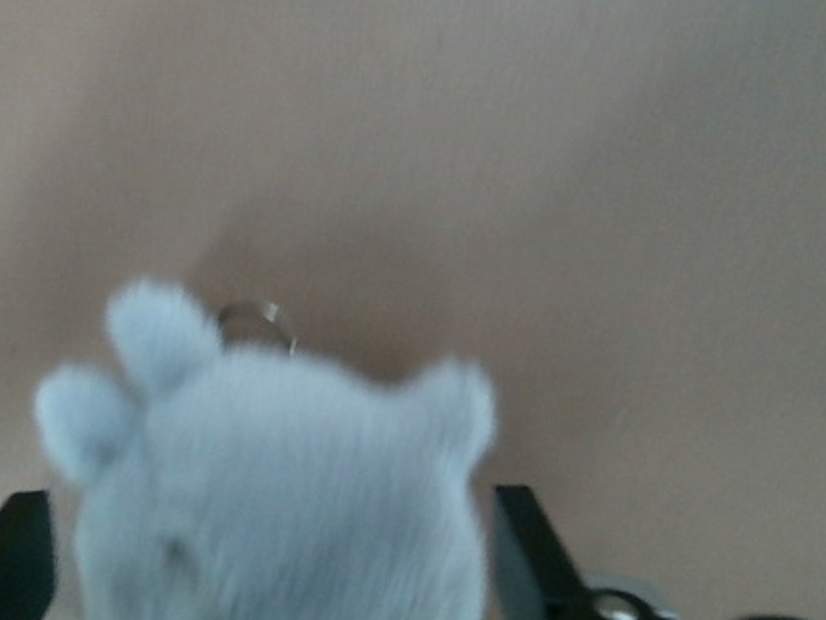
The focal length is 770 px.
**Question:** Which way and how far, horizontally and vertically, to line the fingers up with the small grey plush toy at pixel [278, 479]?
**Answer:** Right 0.2 centimetres / up 1.3 centimetres.

